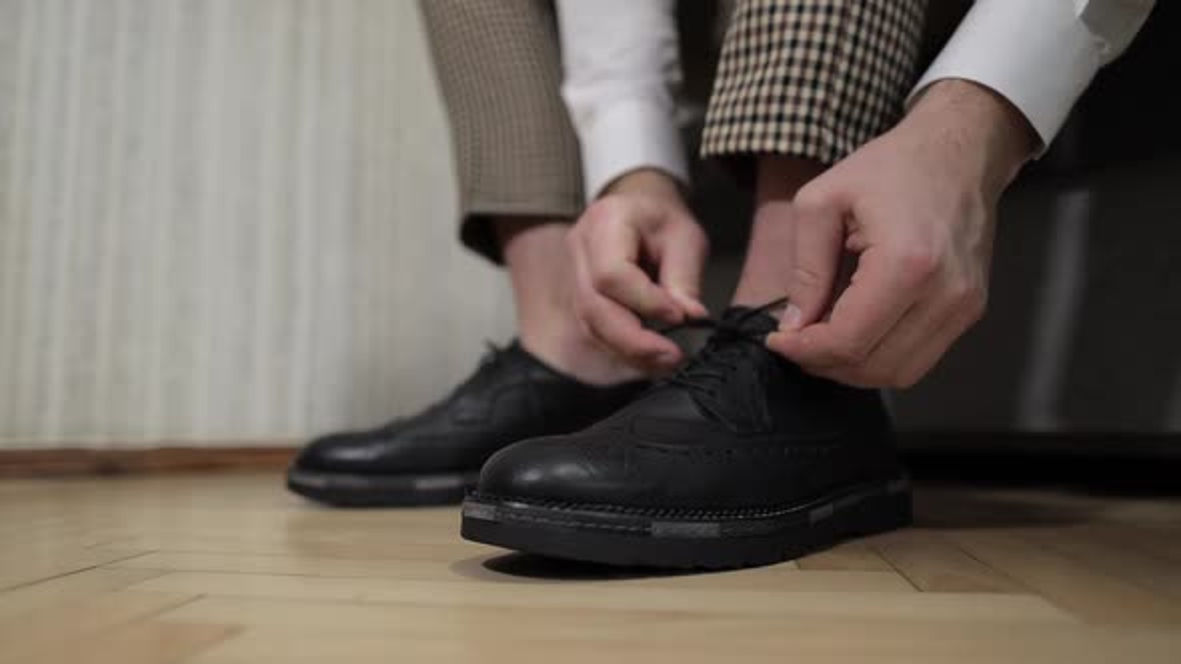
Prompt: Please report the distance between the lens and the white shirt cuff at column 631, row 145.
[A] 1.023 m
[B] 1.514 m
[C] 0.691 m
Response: A

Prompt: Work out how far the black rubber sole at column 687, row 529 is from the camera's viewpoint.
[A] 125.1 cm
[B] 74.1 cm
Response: B

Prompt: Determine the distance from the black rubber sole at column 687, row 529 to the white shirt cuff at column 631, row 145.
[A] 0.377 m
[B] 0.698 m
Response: A

